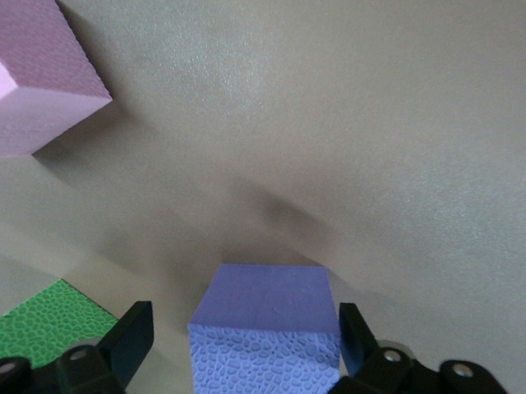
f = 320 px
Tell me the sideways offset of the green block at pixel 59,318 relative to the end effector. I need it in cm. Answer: 10.6 cm to the left
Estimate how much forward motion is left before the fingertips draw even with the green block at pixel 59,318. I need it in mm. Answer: 14 mm
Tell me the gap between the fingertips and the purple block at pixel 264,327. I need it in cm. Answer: 4.1 cm
